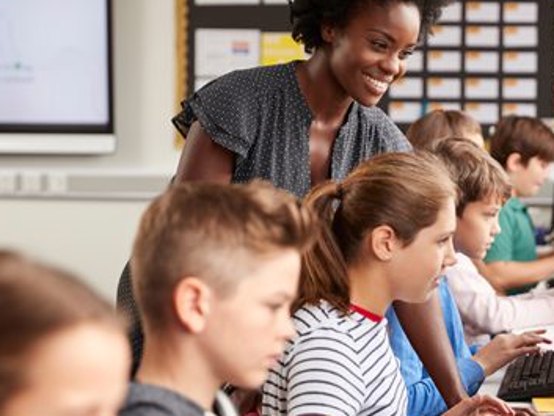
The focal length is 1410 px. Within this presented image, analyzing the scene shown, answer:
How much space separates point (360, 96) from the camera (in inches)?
103

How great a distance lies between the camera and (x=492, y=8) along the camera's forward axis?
605cm

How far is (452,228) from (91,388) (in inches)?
48.5

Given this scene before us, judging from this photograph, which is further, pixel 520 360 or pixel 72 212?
pixel 72 212

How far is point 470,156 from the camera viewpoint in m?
3.16

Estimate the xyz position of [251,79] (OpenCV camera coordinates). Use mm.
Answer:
(-48, -248, 2730)

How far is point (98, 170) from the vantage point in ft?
20.8

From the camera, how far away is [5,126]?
641cm

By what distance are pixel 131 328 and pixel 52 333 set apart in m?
1.31

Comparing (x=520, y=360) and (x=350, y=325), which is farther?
(x=520, y=360)

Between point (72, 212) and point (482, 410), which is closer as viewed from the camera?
point (482, 410)

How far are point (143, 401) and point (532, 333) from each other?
1737 mm

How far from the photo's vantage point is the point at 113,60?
630 centimetres

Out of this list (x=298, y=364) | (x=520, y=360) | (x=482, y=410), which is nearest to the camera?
(x=298, y=364)

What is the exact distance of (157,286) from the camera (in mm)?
1548

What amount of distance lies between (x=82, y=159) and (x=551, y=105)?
82.5 inches

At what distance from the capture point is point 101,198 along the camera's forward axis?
20.8ft

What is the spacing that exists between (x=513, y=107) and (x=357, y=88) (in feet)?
11.7

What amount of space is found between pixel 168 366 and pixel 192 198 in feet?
0.64

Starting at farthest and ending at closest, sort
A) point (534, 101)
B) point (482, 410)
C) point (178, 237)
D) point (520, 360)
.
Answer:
point (534, 101) → point (520, 360) → point (482, 410) → point (178, 237)

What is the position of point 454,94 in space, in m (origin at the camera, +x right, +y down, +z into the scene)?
(0.78, -0.49, 6.16)

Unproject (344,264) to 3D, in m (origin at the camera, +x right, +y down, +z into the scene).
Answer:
(0.10, 0.09, 2.13)

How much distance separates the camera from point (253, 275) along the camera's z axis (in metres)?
1.55
